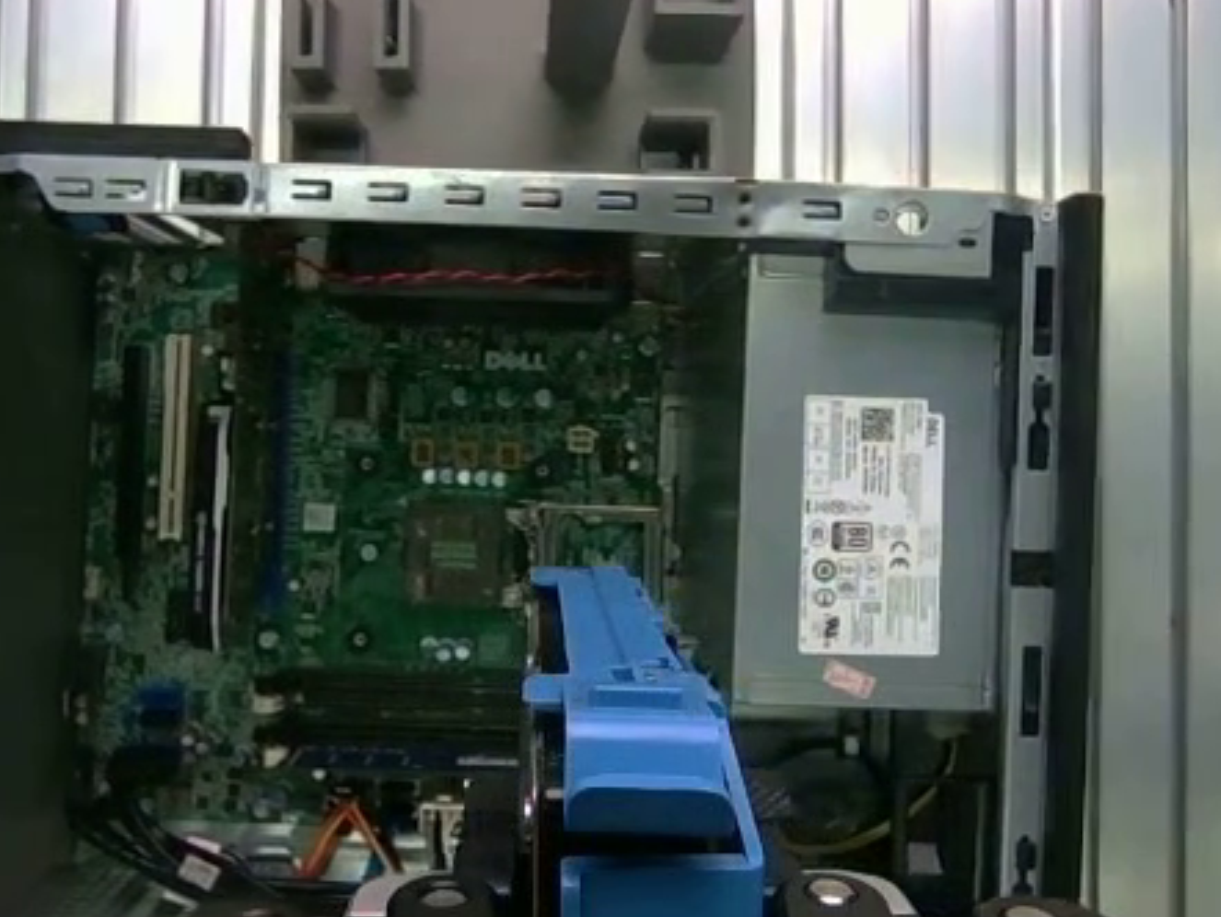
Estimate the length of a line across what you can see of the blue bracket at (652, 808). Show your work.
Physical size ≈ 2.1 cm
Edge pixels: (566, 818), (747, 799)
Apparent size = √((747 − 566)² + (818 − 799)²) = 182 px
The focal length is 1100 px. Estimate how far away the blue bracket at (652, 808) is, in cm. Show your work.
Depth = focal length × physical size / apparent size = 1100 × 2.1 / 182 = 12.7 cm
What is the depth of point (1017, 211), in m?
0.323
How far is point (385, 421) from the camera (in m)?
0.468
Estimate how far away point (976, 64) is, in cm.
49.7
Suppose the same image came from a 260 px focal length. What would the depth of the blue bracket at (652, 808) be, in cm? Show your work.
Depth = focal length × physical size / apparent size = 260 × 2.1 / 182 = 3.0 cm
